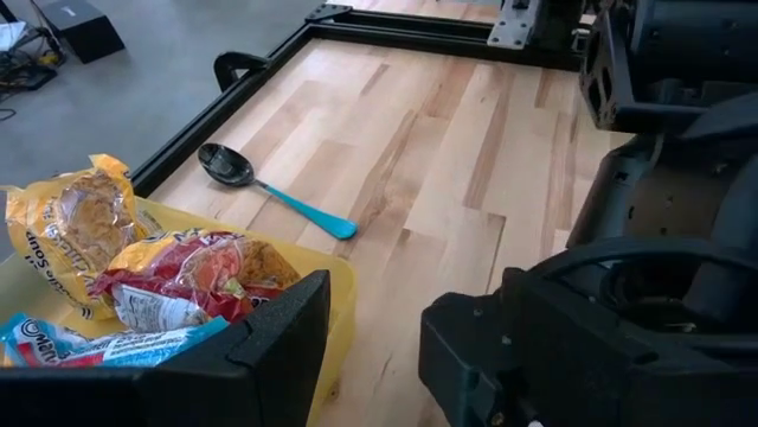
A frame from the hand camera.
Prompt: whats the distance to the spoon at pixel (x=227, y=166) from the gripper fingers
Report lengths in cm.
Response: 34.9

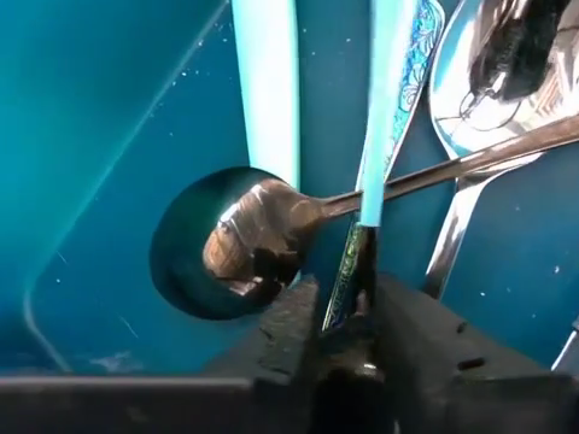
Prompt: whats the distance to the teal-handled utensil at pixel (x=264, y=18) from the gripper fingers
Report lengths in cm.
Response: 8.3

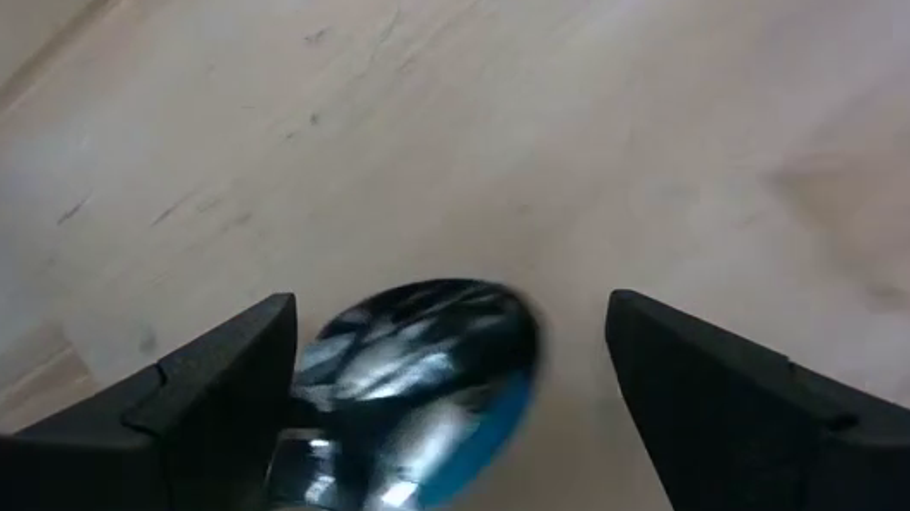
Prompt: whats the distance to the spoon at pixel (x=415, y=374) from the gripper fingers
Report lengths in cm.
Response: 1.6

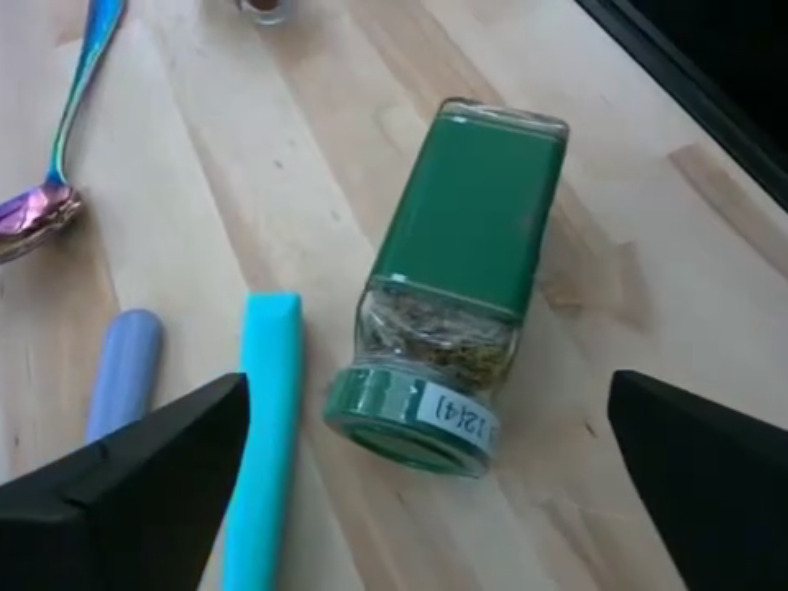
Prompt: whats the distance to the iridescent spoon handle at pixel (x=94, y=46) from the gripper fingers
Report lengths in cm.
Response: 24.6

